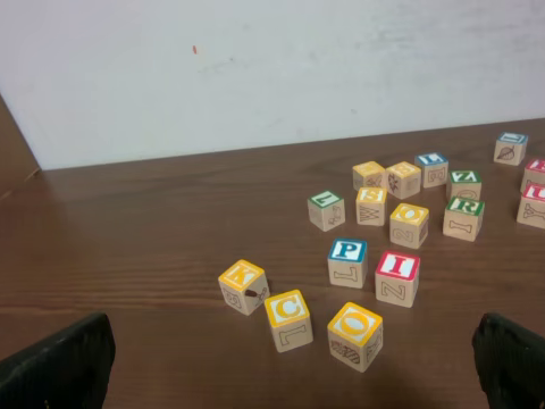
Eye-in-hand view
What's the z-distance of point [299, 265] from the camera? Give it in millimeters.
Somewhere near 362 mm.
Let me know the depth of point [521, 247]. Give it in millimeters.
328 mm from the camera.
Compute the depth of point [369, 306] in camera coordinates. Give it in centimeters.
Around 30.4 cm.
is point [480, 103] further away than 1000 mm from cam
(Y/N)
N
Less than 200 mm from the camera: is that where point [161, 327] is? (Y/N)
N
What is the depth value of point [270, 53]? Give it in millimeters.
Looks like 550 mm.
